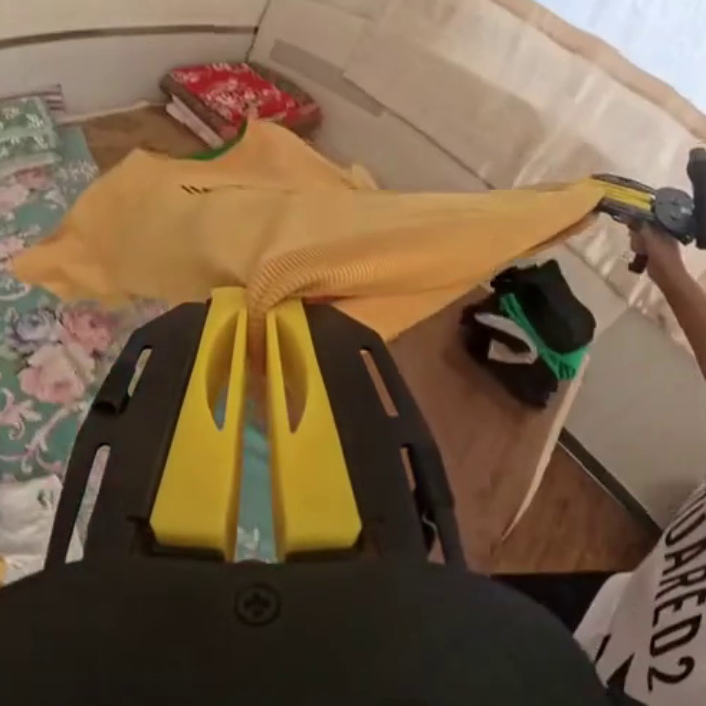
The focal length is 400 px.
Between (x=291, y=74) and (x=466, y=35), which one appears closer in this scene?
(x=466, y=35)

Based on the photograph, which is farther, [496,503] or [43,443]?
[496,503]

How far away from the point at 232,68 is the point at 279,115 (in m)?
0.449

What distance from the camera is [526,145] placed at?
1.217 metres

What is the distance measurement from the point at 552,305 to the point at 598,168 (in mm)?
575

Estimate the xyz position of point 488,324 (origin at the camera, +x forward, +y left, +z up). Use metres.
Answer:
(1.039, -0.355, 0.068)

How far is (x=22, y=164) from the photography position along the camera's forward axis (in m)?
0.899

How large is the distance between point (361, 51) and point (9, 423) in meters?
1.746

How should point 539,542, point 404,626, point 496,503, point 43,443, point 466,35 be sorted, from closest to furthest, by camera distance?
point 404,626 → point 43,443 → point 496,503 → point 466,35 → point 539,542

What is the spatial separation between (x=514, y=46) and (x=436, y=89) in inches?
13.14

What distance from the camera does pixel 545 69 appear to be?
3.514ft

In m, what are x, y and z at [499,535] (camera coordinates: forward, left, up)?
(0.844, -0.337, -0.407)

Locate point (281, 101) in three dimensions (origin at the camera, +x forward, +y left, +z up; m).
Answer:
(1.438, 0.266, 1.040)

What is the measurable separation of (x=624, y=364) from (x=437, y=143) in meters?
1.148

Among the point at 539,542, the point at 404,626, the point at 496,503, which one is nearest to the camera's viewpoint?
the point at 404,626

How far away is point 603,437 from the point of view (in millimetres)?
1719

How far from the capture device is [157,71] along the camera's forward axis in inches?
52.83

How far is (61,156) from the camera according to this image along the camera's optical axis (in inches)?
39.51

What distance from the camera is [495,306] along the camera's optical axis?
106.3cm

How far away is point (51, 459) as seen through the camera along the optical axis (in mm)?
568

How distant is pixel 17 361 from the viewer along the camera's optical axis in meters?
0.627

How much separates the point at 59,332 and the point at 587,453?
215.0 cm
